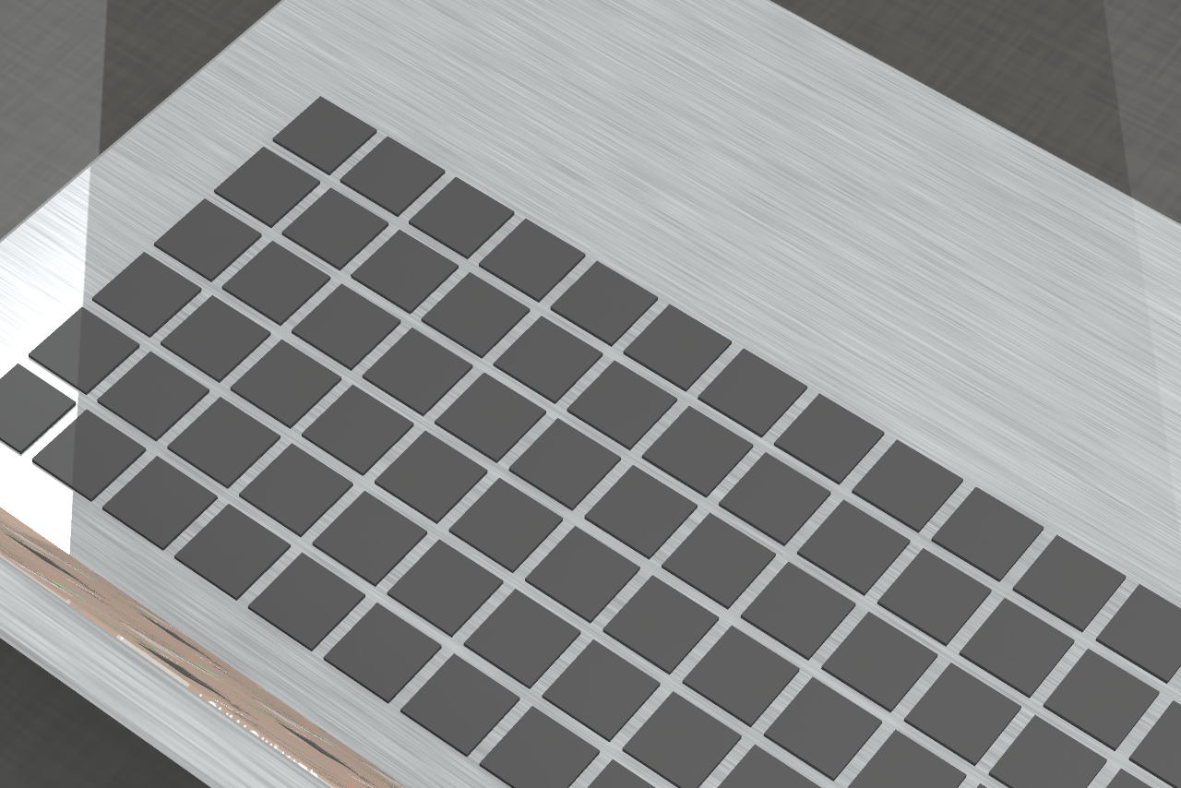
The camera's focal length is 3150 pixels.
The range from the camera to point (x=593, y=761) is 23 inches.
Looking through the camera, point (x=555, y=715) is about 23 inches away.
The camera is separated from point (x=17, y=541) by 19 inches.
Between point (x=7, y=600) and point (x=660, y=619), the one that comes first in depth is point (x=7, y=600).
Point (x=697, y=584) sits 24 inches from the camera.
The camera sees point (x=476, y=339) at a depth of 25 inches.
